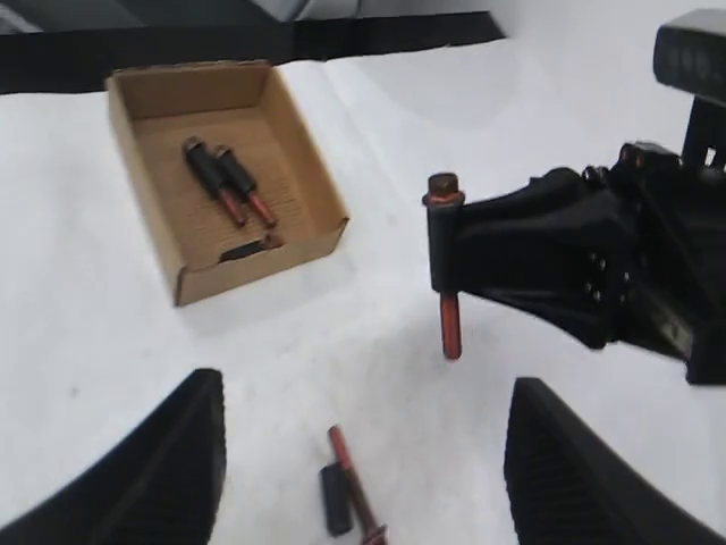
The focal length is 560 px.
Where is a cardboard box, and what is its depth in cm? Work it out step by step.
Location: (262, 259)
Edges: (192, 64), (267, 276)
Size in the image = sqrt((267 - 192)^2 + (276 - 64)^2) = 225 px
Actual size: about 17.7 cm
Depth = focal length * actual size / size in the image = 560 * 17.7 / 225 = 44.1 cm
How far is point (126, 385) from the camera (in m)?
0.362
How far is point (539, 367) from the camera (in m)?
0.473
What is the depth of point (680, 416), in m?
0.479
